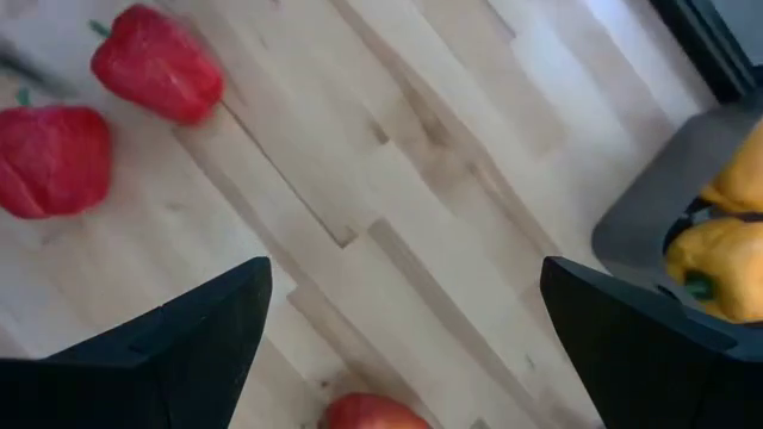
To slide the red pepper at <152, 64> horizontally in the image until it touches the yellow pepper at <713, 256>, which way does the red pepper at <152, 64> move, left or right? Right
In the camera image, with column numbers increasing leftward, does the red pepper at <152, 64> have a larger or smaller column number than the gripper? Larger
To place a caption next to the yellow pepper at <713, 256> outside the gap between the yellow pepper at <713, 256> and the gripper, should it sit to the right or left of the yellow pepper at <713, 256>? Right
